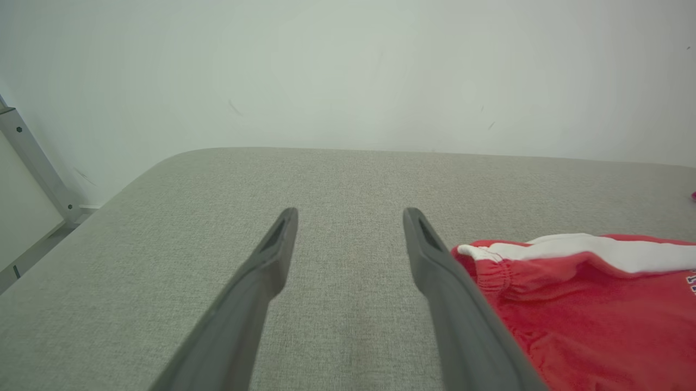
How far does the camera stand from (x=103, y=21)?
47.6cm

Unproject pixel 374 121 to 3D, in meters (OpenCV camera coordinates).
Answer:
(0.064, -0.144, 0.574)

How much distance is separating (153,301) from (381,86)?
49.6 cm

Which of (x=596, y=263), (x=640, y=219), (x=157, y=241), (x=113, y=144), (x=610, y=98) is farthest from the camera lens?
(x=113, y=144)

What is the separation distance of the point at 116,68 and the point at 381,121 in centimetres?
54.9

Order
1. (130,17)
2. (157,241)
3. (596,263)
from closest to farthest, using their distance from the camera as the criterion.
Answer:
(596,263), (157,241), (130,17)

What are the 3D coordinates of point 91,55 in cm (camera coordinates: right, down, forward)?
(-50.5, -26.6, 50.6)

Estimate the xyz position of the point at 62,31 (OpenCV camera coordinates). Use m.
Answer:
(-0.548, -0.308, 0.482)

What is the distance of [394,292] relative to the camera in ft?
0.668

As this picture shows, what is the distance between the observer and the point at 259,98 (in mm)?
547

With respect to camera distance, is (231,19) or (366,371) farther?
(231,19)

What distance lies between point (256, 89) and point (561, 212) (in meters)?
0.538

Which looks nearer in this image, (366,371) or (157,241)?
(366,371)

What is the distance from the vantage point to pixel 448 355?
0.065 metres

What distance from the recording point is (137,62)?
512 mm

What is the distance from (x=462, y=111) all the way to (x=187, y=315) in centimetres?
57.7

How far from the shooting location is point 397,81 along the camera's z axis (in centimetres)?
53.0

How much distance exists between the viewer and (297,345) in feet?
0.574

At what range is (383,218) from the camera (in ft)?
0.892

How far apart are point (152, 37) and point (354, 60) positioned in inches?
15.14

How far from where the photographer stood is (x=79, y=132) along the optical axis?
0.585 metres

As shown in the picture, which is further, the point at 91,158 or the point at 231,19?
the point at 91,158

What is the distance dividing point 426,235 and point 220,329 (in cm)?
6.7
